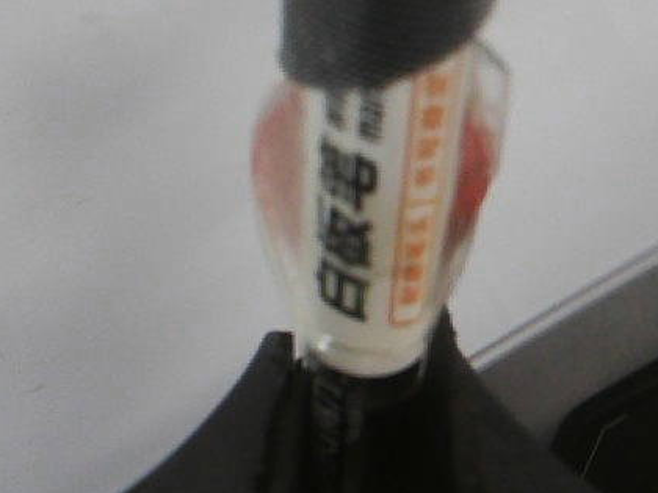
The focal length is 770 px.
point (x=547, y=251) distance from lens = 34.9 cm
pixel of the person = Not in this picture
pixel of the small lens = No small lens in this image
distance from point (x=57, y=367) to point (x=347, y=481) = 19.1 cm
